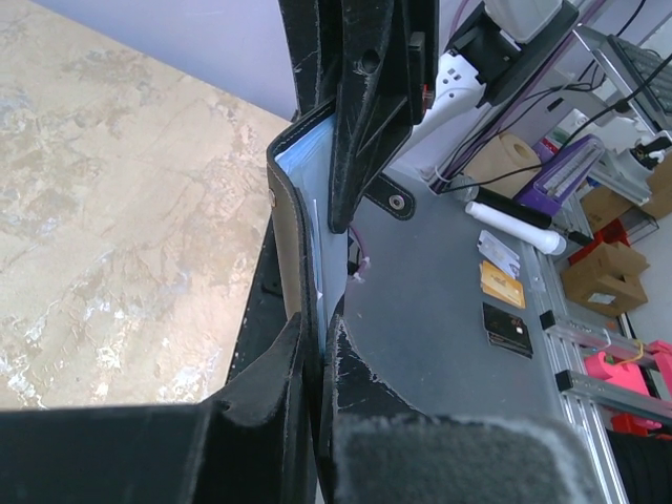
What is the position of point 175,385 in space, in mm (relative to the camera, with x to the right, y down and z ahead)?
(-166, 130, 405)

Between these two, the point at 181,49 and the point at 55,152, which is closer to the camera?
the point at 55,152

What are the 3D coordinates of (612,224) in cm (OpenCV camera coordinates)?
(174.2, -20.1, 261.5)

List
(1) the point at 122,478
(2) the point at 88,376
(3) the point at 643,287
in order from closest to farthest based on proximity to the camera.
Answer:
(1) the point at 122,478 → (2) the point at 88,376 → (3) the point at 643,287

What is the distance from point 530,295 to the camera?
29.63 inches

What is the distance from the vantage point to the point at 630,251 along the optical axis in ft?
7.78

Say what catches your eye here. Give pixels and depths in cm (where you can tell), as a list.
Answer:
- card holder [299, 210]: 12.4 cm
- round snap [396, 201]

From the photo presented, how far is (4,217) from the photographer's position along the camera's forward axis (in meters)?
0.42

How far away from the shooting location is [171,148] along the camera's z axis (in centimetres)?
57.4

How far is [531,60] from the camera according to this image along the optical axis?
0.46 meters

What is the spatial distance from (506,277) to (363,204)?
0.974ft

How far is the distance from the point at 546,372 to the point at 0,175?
0.78 metres

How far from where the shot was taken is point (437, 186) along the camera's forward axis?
0.80 meters

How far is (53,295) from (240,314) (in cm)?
18.8

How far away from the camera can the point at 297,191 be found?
13.0cm

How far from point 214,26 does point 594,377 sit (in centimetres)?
86.6

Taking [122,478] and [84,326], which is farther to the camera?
[84,326]

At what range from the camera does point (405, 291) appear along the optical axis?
61.3 centimetres
